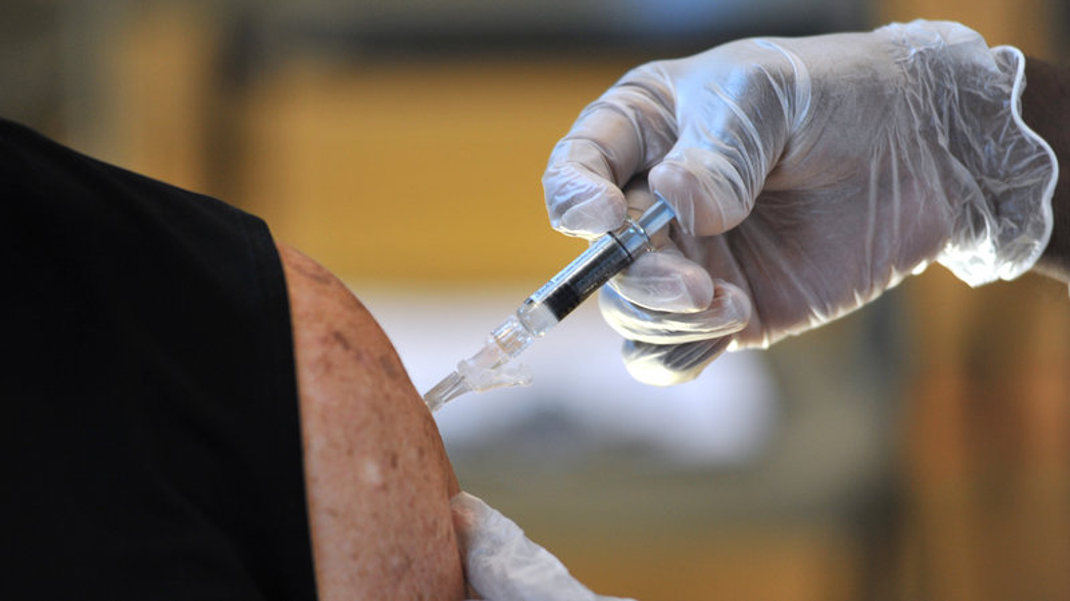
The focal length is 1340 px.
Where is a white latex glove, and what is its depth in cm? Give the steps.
Position in the image: (804, 182)
Edge pixels: (555, 226), (1033, 134)
Size in the image = √((1033 - 555)² + (226 - 134)²) = 487 px
Physical size ≈ 17.4 cm
Distance from the camera = focal length × physical size / size in the image = 1340 × 17.4 / 487 = 47.9 cm
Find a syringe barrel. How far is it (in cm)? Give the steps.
Position in the image: (599, 263)
Edge pixels: (522, 309), (669, 208)
Size in the image = √((669 - 522)² + (309 - 208)²) = 178 px
Physical size ≈ 5.7 cm
Distance from the camera = focal length × physical size / size in the image = 1340 × 5.7 / 178 = 42.9 cm
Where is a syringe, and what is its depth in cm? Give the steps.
Position in the image: (553, 305)
Edge pixels: (430, 407), (668, 206)
Size in the image = √((668 - 430)² + (407 - 206)²) = 312 px
Physical size ≈ 10.0 cm
Distance from the camera = focal length × physical size / size in the image = 1340 × 10.0 / 312 = 42.9 cm
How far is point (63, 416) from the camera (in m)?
0.320
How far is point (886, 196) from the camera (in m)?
0.485
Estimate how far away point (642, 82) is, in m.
0.484
